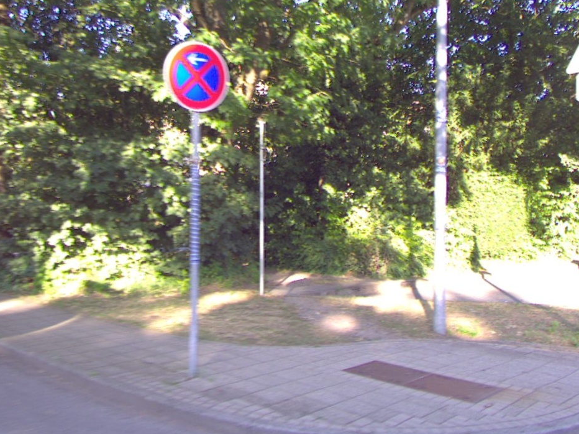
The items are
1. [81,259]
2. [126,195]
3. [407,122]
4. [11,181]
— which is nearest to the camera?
[81,259]

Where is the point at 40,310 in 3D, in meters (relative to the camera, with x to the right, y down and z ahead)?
(-3.47, 1.26, 8.21)

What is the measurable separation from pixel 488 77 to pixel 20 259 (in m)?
14.1

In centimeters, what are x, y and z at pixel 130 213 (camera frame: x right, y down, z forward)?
(-278, -6, 1053)

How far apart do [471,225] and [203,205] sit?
30.1 ft

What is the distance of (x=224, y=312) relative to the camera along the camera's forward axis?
344 inches

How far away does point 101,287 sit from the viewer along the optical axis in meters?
10.2

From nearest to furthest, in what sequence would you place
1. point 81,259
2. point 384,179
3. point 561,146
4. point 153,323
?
point 153,323
point 81,259
point 384,179
point 561,146

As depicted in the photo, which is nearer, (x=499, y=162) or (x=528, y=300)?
(x=528, y=300)

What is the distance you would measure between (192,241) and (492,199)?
975 cm

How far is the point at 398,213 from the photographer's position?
15421mm

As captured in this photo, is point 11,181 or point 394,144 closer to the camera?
point 11,181

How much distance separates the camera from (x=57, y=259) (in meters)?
10.4

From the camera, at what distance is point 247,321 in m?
8.12

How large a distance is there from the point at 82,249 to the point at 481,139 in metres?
11.7

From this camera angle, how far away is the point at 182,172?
12.6 meters

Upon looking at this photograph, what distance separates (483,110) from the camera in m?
17.9

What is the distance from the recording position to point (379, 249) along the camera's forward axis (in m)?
14.7

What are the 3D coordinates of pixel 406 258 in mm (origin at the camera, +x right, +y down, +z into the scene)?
(2670, 944, 14978)

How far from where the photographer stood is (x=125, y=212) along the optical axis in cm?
1083

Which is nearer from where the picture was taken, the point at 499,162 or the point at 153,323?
the point at 153,323

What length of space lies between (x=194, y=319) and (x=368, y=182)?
9.60 m

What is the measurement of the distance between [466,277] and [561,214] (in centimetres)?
1072
